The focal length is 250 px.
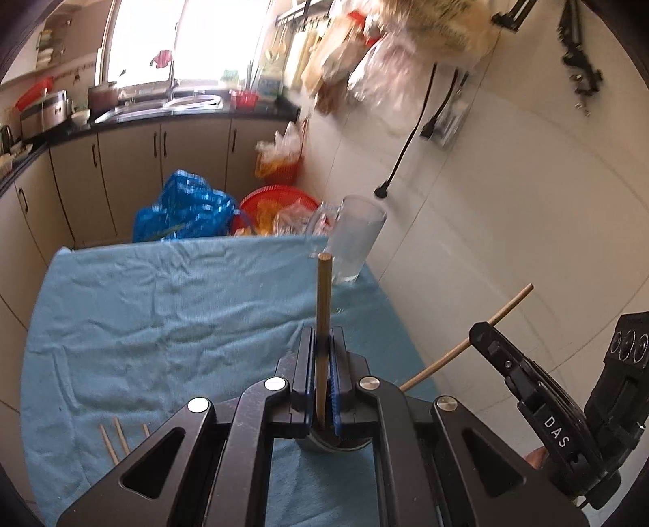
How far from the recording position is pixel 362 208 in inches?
16.01

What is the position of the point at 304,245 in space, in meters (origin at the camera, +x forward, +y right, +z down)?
(0.521, -0.039, -0.051)

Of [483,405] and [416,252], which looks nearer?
[483,405]

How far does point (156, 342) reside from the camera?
0.944 ft

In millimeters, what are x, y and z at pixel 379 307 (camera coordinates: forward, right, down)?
(457, 107, 69)

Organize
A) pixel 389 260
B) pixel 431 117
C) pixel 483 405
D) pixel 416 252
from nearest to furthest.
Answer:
pixel 483 405, pixel 431 117, pixel 416 252, pixel 389 260

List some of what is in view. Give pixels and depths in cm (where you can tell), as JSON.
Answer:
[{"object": "blue bag", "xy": [186, 211], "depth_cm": 67.1}, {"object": "white wall", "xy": [507, 227], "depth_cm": 34.6}, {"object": "wooden chopstick", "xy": [324, 300]}, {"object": "blue cloth", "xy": [162, 316], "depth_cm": 31.9}, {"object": "clear glass mug", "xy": [357, 239]}, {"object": "dark round holder", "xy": [336, 444], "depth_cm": 18.7}]

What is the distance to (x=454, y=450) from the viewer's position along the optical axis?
0.05 metres

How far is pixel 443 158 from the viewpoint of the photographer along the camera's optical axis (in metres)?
0.45

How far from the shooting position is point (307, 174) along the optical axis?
106.6 cm

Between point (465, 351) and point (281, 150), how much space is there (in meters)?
1.00

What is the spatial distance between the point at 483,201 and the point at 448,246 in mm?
125

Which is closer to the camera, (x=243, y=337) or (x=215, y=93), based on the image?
(x=243, y=337)

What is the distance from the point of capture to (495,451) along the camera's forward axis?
0.04 metres

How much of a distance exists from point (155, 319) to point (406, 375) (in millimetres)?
405

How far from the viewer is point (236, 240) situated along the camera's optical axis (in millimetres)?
476

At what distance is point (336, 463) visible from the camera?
9.73 inches

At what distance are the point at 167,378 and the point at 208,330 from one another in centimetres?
9.7
